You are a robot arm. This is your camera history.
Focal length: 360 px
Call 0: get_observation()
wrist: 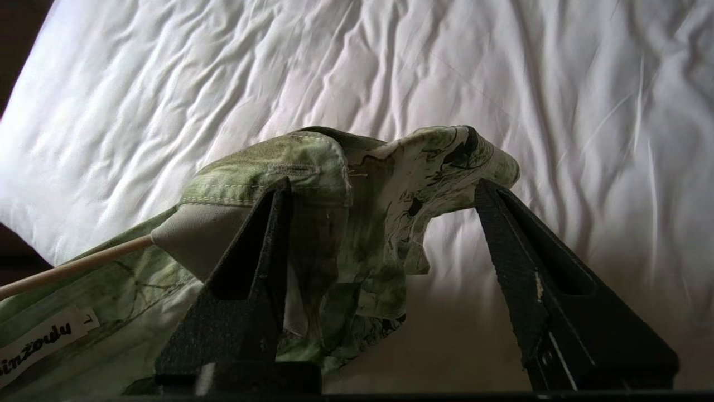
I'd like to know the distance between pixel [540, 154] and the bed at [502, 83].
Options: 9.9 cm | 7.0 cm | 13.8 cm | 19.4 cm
9.9 cm
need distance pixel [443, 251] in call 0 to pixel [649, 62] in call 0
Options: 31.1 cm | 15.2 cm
31.1 cm
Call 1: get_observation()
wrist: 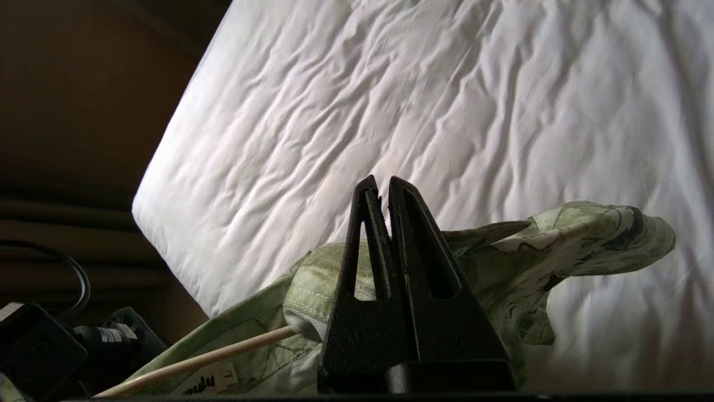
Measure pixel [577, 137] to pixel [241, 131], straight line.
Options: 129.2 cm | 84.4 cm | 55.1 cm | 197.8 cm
55.1 cm
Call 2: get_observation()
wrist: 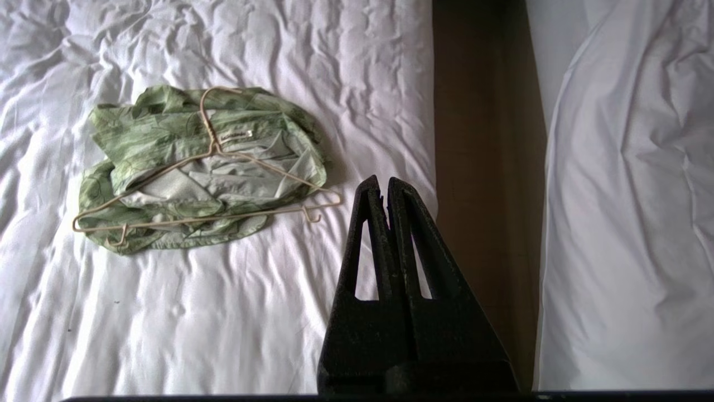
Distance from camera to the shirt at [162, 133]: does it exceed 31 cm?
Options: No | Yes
Yes
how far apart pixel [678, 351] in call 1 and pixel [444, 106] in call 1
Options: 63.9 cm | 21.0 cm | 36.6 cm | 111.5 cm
36.6 cm
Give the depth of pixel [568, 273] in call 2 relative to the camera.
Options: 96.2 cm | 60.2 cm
96.2 cm
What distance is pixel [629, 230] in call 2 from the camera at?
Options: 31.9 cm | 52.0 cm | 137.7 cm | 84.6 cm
84.6 cm
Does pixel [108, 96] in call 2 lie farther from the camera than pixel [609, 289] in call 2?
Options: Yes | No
No
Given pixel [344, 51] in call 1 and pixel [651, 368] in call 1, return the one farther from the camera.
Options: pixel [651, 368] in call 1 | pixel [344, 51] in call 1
pixel [344, 51] in call 1
